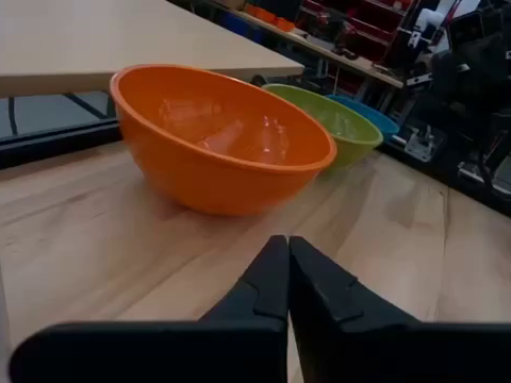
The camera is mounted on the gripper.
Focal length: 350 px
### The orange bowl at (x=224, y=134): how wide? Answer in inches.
6.5 inches

